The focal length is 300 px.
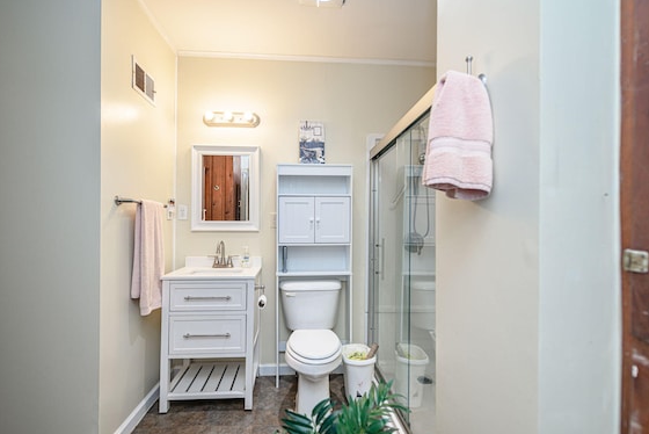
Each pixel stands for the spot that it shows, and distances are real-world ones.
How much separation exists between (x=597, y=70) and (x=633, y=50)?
0.06 metres

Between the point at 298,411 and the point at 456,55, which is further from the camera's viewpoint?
the point at 298,411

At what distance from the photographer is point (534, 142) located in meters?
0.66

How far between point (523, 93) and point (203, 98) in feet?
7.66

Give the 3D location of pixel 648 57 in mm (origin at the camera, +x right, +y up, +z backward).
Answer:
(618, 303, -590)

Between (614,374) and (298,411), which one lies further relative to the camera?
(298,411)

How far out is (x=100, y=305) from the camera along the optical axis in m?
1.45

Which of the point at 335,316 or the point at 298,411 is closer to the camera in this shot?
the point at 298,411

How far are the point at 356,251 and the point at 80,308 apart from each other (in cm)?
179

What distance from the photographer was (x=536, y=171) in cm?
66

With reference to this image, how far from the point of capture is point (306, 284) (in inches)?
88.1

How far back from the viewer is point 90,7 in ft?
4.82

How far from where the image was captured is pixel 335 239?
228 cm

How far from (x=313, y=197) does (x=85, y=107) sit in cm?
139

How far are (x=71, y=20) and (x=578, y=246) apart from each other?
2.17 meters

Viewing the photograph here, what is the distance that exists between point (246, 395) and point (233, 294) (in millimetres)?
653

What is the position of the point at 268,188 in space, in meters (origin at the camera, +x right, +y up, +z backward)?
(-0.46, 0.22, -2.45)

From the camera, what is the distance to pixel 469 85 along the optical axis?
2.65 feet

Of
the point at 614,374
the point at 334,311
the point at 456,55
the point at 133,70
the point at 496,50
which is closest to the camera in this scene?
the point at 614,374

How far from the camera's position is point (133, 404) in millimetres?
1739

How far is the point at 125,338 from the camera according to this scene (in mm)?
1676

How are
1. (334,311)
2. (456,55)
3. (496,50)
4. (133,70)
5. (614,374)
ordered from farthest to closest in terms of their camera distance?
(334,311) → (133,70) → (456,55) → (496,50) → (614,374)

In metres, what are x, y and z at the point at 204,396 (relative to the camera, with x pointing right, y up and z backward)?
(-0.78, -1.16, -1.90)
